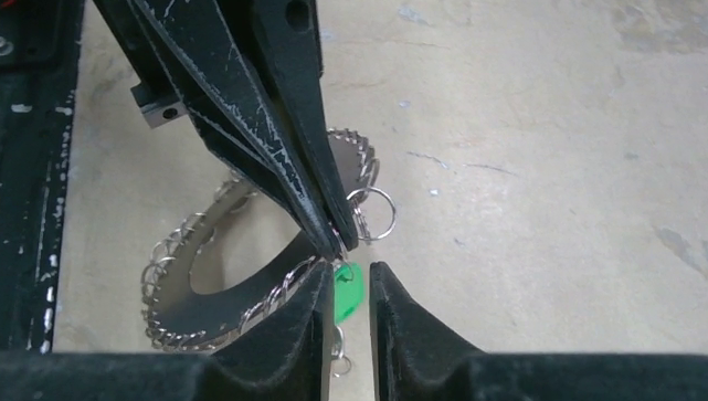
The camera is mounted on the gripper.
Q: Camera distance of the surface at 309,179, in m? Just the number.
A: 0.162
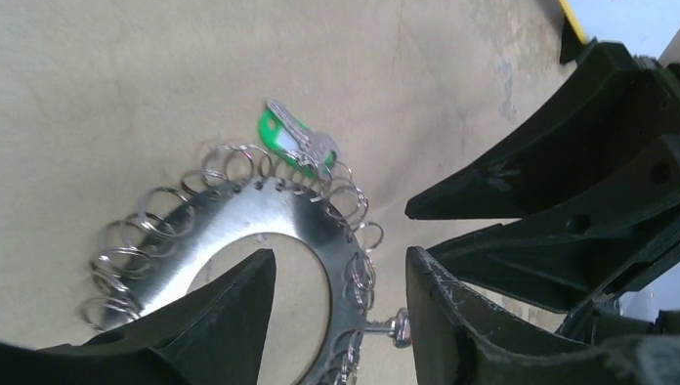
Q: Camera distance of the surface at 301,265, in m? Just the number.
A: 0.225
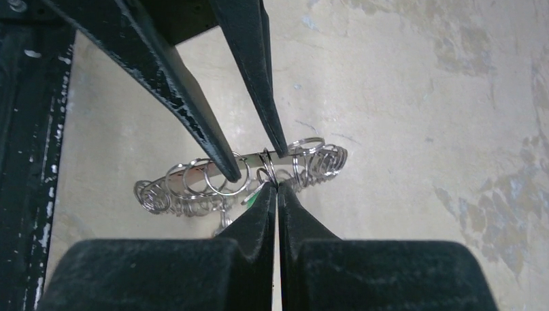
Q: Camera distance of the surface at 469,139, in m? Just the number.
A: 0.326
